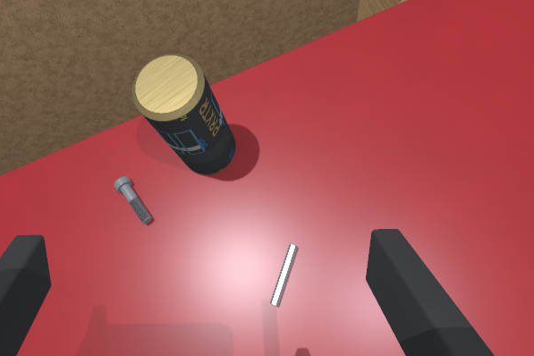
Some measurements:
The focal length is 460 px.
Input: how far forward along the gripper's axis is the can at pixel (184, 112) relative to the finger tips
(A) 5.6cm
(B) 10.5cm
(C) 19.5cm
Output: (C)
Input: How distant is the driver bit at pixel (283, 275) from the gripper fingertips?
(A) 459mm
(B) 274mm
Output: (B)
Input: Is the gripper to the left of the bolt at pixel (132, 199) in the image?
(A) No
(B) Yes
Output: (A)
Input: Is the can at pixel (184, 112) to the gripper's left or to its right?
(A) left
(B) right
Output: (A)
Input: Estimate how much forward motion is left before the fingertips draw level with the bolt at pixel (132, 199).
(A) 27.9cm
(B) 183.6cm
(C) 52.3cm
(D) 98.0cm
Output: (A)
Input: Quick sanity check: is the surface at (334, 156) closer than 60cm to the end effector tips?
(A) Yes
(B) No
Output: (A)
